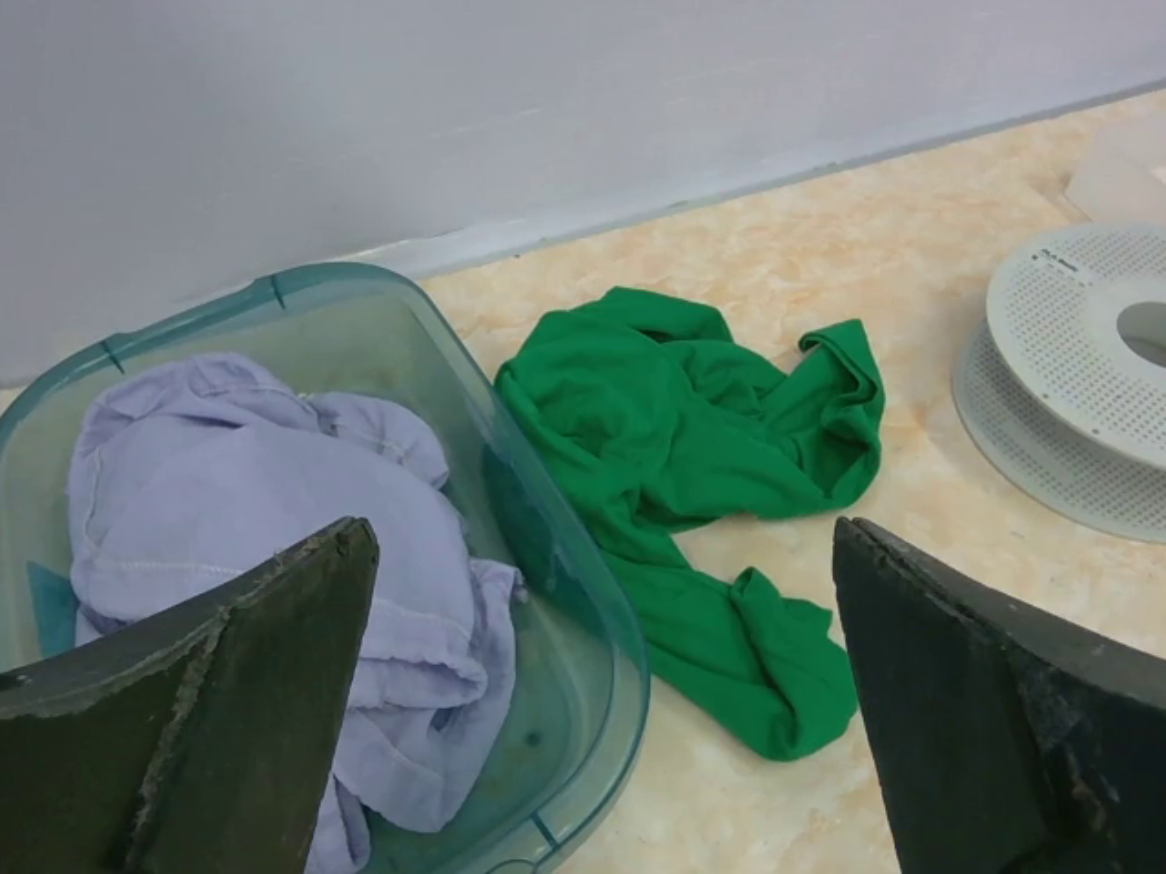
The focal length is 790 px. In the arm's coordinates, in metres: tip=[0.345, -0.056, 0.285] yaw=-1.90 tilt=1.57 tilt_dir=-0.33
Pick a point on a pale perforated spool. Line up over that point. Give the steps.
Pale perforated spool: at (1126, 499)
Spot straight below the gripper: (645, 858)
Offset right in the picture ≈ 0.283 m
Offset up in the picture ≈ 0.180 m
Picture right, in the arm's axes = (cos(yaw), sin(yaw)) = (cos(-1.90), sin(-1.90)) = (-0.323, -0.946)
Picture up, in the arm's axes = (-sin(yaw), cos(yaw)) = (0.946, -0.323)
Move = offset right × picture right + offset up × picture up = 0.283 × (-0.323, -0.946) + 0.180 × (0.946, -0.323) = (0.079, -0.326) m
Target = tip + move = (0.345, -0.056) + (0.079, -0.326) = (0.424, -0.382) m
Distance to move = √(0.079² + (-0.326)²) = 0.335 m
Lined up already (within 0.02 m)? 0.335 ≥ 0.02, so no
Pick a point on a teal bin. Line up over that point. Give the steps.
Teal bin: at (345, 328)
Spot straight below the gripper: (645, 858)
Offset right in the picture ≈ -0.174 m
Offset up in the picture ≈ 0.283 m
Picture right, in the arm's axes = (cos(yaw), sin(yaw)) = (cos(-1.90), sin(-1.90)) = (-0.323, -0.946)
Picture up, in the arm's axes = (-sin(yaw), cos(yaw)) = (0.946, -0.323)
Move = offset right × picture right + offset up × picture up = -0.174 × (-0.323, -0.946) + 0.283 × (0.946, -0.323) = (0.324, 0.073) m
Target = tip + move = (0.345, -0.056) + (0.324, 0.073) = (0.669, 0.017) m
Distance to move = √(0.324² + 0.073²) = 0.332 m
Lined up already (within 0.02 m)? 0.332 ≥ 0.02, so no
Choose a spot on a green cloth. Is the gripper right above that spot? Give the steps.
Green cloth: at (687, 437)
Spot straight below the gripper: (645, 858)
Offset right in the picture ≈ 0.032 m
Offset up in the picture ≈ 0.200 m
Picture right, in the arm's axes = (cos(yaw), sin(yaw)) = (cos(-1.90), sin(-1.90)) = (-0.323, -0.946)
Picture up, in the arm's axes = (-sin(yaw), cos(yaw)) = (0.946, -0.323)
Move = offset right × picture right + offset up × picture up = 0.032 × (-0.323, -0.946) + 0.200 × (0.946, -0.323) = (0.179, -0.095) m
Target = tip + move = (0.345, -0.056) + (0.179, -0.095) = (0.524, -0.151) m
Distance to move = √(0.179² + (-0.095)²) = 0.203 m
Lined up (within 0.02 m)? 0.203 ≥ 0.02, so no
